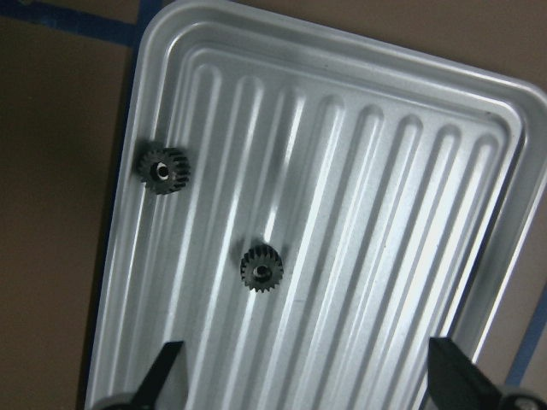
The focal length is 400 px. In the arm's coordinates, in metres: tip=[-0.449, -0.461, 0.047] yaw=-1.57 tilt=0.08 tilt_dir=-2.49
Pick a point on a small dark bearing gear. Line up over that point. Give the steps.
Small dark bearing gear: at (261, 262)
Where the gripper would land: (292, 294)
Offset right in the picture ≈ -0.016 m
Offset up in the picture ≈ 0.022 m
Picture right, in the arm's axes = (cos(yaw), sin(yaw)) = (cos(-1.57), sin(-1.57)) = (0.001, -1.000)
Picture up, in the arm's axes = (-sin(yaw), cos(yaw)) = (1.000, 0.001)
Move = offset right × picture right + offset up × picture up = -0.016 × (0.001, -1.000) + 0.022 × (1.000, 0.001) = (0.022, 0.016) m
Goal = tip + move = (-0.449, -0.461) + (0.022, 0.016) = (-0.427, -0.445) m
Length of the move = √(0.022² + 0.016²) = 0.027 m
Lined up to begin with (within 0.02 m)? 0.027 ≥ 0.02, so no
